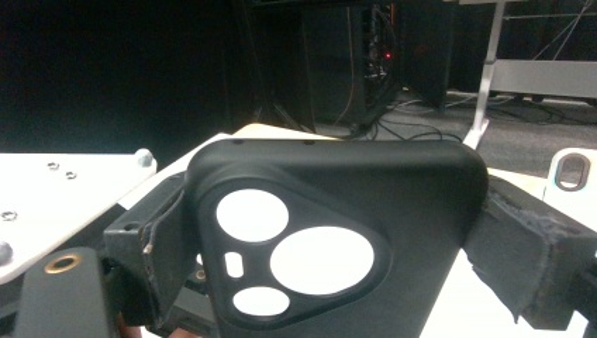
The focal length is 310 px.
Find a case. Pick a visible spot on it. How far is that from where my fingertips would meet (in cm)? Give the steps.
Where the fingertips would meet: pixel (322, 186), depth ~ 11.2 cm
Case: pixel (338, 240), depth ~ 8.2 cm
Forward = object depth - fingertip depth = 8.2 - 11.2 = -3.0 cm
Right of the fingertips ~ 0.2 cm
Down from the fingertips ~ 1.3 cm
Distance = sqrt(forward**2 + right**2 + down**2) = sqrt((-3.0)**2 + 0.2**2 + 1.3**2) = 3.3 cm
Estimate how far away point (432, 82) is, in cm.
168.7
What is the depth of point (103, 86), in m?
1.010
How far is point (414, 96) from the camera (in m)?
2.133
